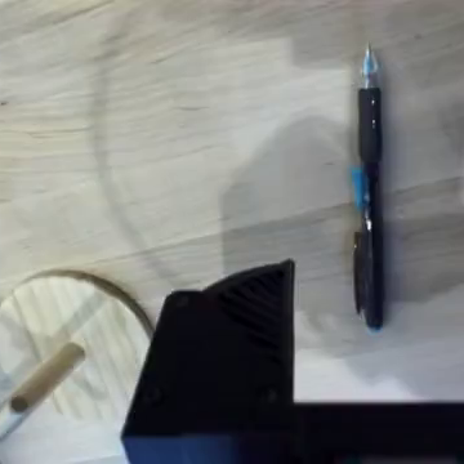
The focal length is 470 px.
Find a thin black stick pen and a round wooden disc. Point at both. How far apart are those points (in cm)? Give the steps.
Thin black stick pen: at (370, 289), depth ≈ 25.1 cm
Round wooden disc: at (63, 308), depth ≈ 27.5 cm
Gap across the image ≈ 17.6 cm
Depth gap = 27.5 - 25.1 = 2.4 cm
Distance = sqrt(gap across the image^2 + depth gap^2) = sqrt(17.6^2 + 2.4^2) = 17.8 cm
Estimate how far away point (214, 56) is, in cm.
22.6
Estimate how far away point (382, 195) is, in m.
0.241
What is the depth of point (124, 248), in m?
0.265
